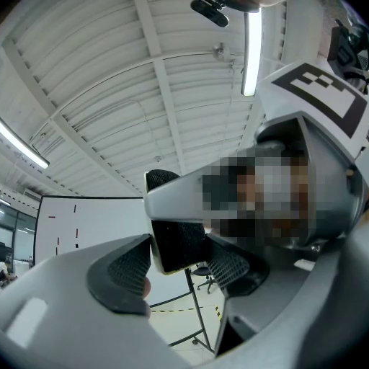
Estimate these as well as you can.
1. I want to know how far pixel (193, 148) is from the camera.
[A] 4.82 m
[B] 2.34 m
B
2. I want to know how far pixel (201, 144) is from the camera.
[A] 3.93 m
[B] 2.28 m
B
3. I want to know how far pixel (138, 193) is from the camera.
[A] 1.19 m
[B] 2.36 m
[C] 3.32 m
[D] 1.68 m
C
